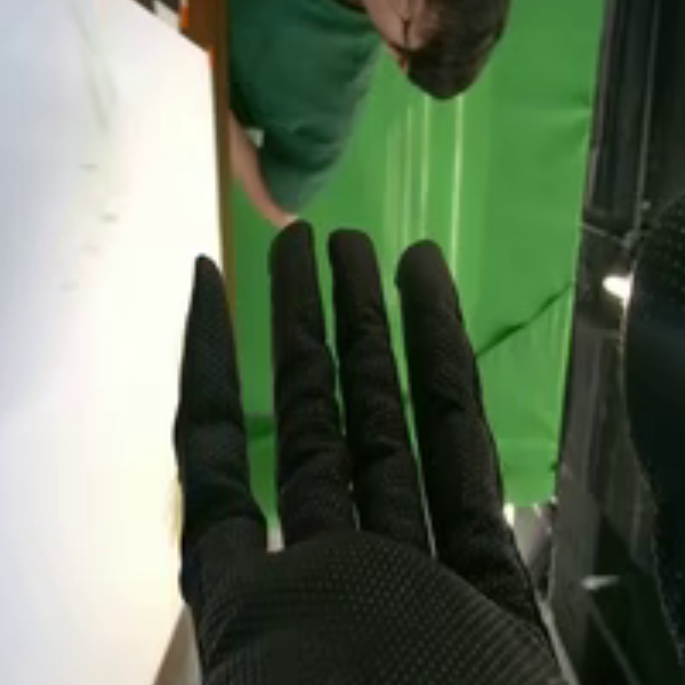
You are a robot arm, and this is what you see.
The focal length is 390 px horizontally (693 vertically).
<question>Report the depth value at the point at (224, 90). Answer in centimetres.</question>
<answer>47 cm</answer>
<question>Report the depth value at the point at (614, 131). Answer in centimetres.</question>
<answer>217 cm</answer>
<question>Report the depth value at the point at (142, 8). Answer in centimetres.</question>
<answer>29 cm</answer>
